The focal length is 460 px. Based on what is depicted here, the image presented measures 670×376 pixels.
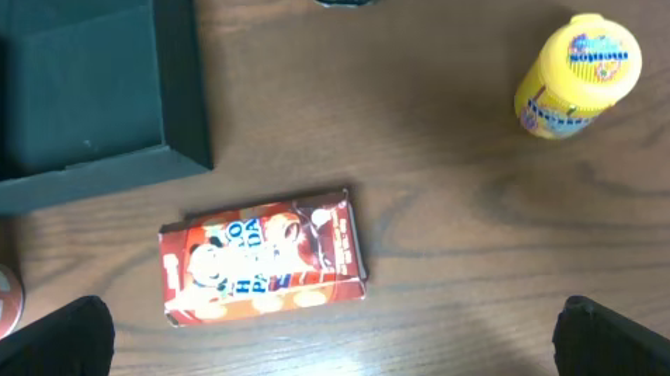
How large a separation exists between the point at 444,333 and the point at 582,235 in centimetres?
12.5

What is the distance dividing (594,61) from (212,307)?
295 mm

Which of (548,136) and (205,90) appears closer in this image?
(548,136)

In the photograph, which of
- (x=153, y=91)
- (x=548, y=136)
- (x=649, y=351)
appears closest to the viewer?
(x=649, y=351)

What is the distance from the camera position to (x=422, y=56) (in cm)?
38.2

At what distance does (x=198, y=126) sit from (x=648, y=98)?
35.7 cm

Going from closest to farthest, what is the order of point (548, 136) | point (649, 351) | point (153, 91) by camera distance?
point (649, 351)
point (548, 136)
point (153, 91)

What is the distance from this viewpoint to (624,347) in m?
0.078

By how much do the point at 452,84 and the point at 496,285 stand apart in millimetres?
162

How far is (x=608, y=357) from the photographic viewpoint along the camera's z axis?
82mm

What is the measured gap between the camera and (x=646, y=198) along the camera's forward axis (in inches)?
13.27

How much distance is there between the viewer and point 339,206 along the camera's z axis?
0.322 meters

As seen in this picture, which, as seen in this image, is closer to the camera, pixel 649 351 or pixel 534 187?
pixel 649 351

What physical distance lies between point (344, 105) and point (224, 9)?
0.501 ft

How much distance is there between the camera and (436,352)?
33.6 centimetres

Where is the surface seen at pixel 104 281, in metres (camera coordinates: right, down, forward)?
(-0.191, 0.077, 0.378)

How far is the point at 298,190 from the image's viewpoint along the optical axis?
1.224ft

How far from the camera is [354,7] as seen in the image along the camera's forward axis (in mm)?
398

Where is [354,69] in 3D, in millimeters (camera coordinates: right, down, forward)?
(17, -102, 387)

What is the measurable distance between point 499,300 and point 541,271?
0.124ft

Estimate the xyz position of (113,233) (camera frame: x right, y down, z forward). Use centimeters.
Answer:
(-18.8, 3.8, 38.6)

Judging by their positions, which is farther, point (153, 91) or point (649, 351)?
point (153, 91)

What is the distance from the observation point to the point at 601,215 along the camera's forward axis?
0.339 metres
